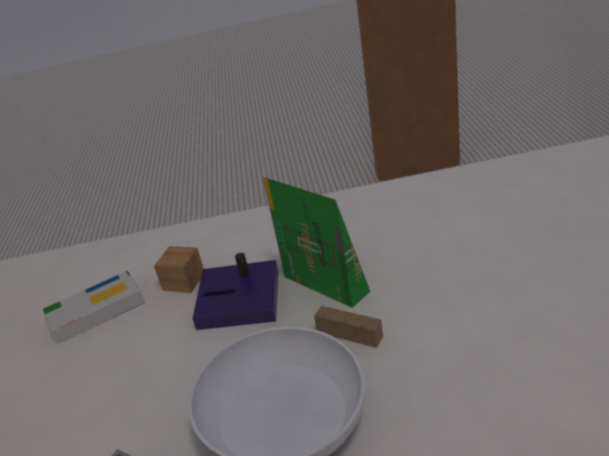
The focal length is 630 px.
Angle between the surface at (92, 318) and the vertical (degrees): 1°
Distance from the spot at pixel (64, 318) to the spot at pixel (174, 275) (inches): 4.6 inches
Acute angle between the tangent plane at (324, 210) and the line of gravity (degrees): 0°
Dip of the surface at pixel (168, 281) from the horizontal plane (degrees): 90°
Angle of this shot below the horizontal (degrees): 33°
